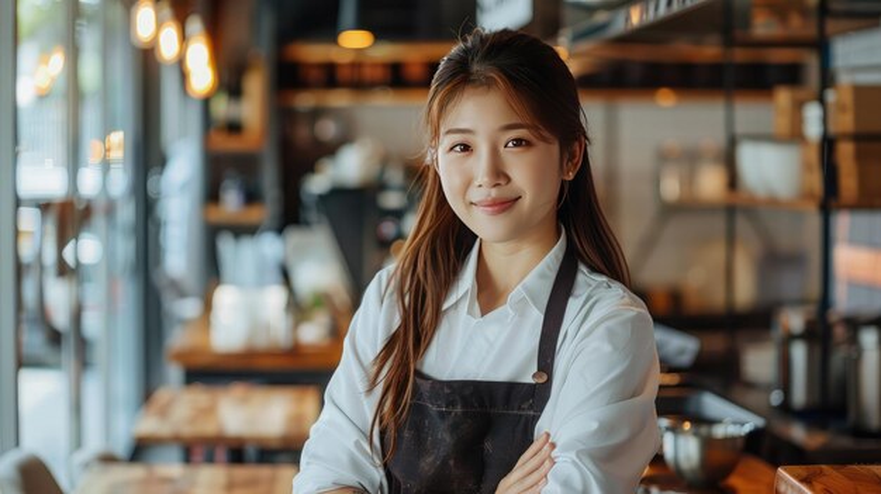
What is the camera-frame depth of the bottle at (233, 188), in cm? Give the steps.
Opposite edges: (232, 169), (232, 211)
Actual span across the view ≈ 30.3 cm
Apparent span = 211 - 169 = 42 px
Focal length ≈ 1270 px
Distance = focal length * actual span / apparent span = 1270 * 30.3 / 42 = 916.2 cm
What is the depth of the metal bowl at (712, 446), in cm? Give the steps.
Opposite edges: (658, 426), (755, 426)
Actual span across the view ≈ 21.4 cm
Apparent span = 755 - 658 = 97 px
Distance = focal length * actual span / apparent span = 1270 * 21.4 / 97 = 280.2 cm
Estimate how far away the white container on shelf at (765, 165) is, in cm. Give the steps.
Opposite edges: (737, 168), (802, 168)
Actual span across the view ≈ 26.0 cm
Apparent span = 802 - 737 = 65 px
Distance = focal length * actual span / apparent span = 1270 * 26.0 / 65 = 508.0 cm
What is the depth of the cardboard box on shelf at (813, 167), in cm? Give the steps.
Opposite edges: (811, 142), (812, 199)
Actual span across the view ≈ 20.3 cm
Apparent span = sqrt((812 - 811)^2 + (199 - 142)^2) = 57 px
Distance = focal length * actual span / apparent span = 1270 * 20.3 / 57 = 452.3 cm
